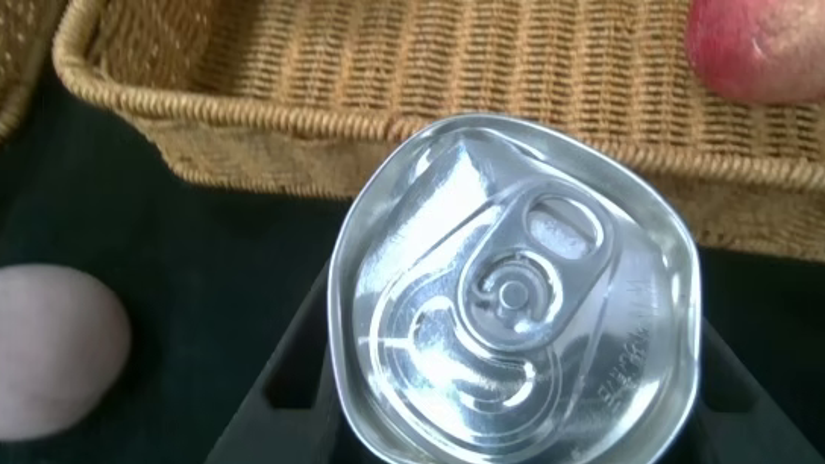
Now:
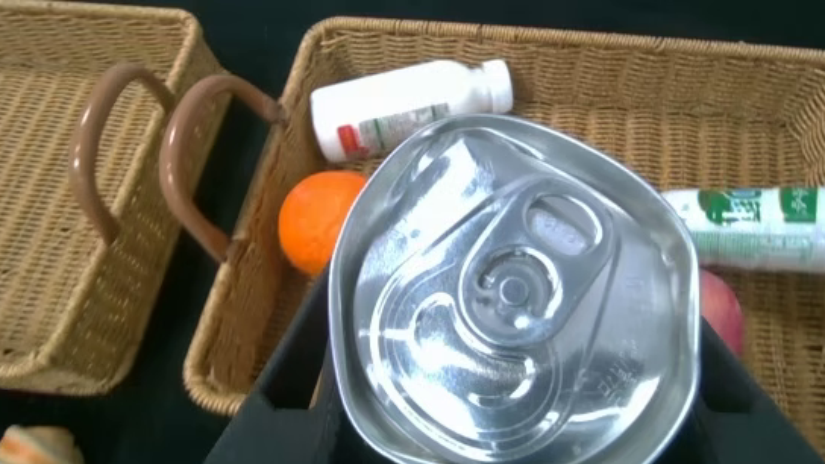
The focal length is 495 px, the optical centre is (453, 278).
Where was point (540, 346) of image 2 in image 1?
moved
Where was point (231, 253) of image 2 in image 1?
out of view
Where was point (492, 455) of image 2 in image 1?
moved
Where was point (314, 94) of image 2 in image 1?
out of view
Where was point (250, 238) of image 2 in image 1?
out of view
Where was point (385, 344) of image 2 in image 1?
moved
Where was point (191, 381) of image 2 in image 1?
[63, 61]
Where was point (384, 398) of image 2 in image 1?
moved
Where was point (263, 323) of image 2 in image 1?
[191, 48]
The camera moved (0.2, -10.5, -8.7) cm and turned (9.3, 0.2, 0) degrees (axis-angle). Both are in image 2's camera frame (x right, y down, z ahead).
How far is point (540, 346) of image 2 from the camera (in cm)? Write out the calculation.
Match in image 1: it moved, so can't triangulate
Estimated depth ≈ 8.7 cm
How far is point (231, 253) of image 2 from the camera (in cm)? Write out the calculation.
Match in image 1: out of view, so can't triangulate
Estimated depth ≈ 30.5 cm
